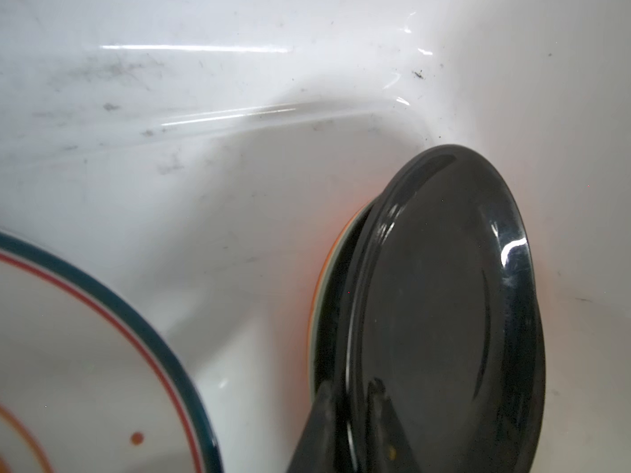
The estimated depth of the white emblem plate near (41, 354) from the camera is 91 mm.
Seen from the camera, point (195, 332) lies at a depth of 121 mm.
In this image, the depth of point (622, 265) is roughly 141 mm.
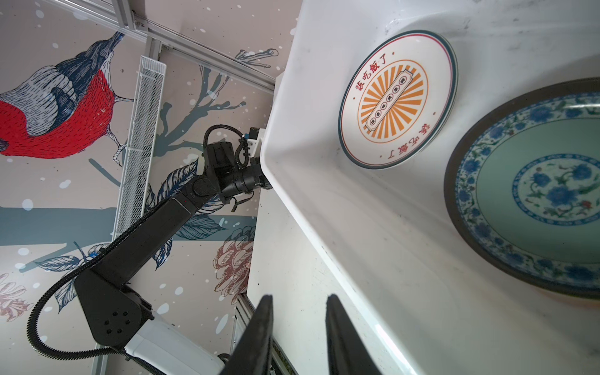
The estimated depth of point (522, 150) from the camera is 189 mm.
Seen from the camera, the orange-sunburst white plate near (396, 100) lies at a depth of 301 mm.
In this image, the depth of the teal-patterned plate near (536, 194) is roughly 180 mm.
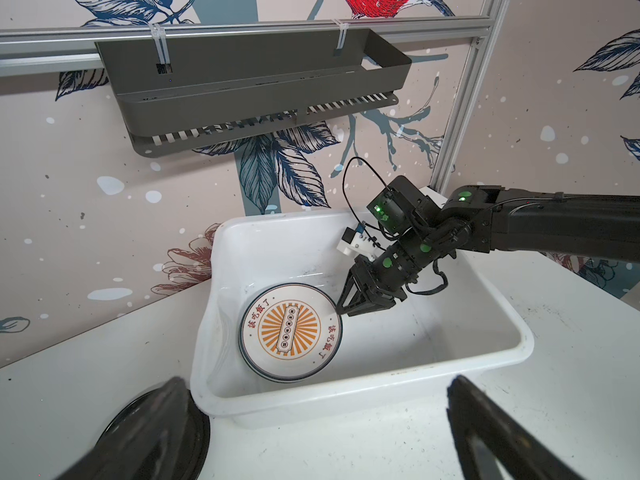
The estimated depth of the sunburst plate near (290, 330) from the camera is 489 mm.
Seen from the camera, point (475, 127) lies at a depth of 768 mm.
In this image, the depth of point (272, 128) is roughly 342 mm.
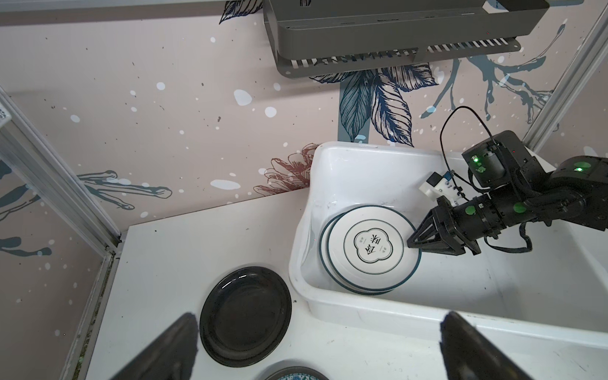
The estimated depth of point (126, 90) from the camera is 426 mm.
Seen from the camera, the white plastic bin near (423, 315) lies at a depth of 291 mm.
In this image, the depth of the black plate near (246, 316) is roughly 439 mm.
